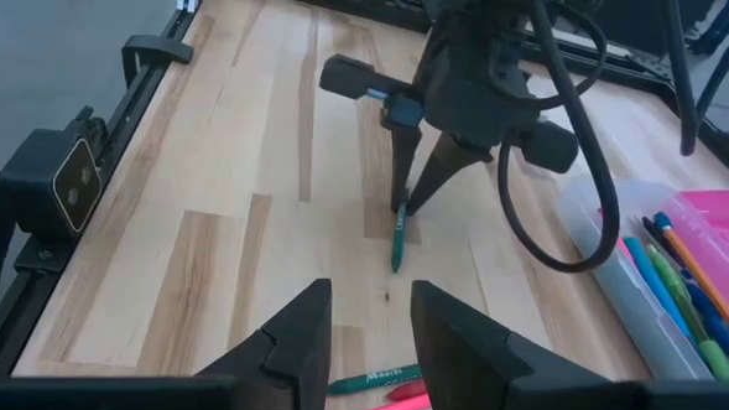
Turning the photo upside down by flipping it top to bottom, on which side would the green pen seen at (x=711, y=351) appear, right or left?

right

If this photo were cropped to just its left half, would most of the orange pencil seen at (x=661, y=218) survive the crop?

no

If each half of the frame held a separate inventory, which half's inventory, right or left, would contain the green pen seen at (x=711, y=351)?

right

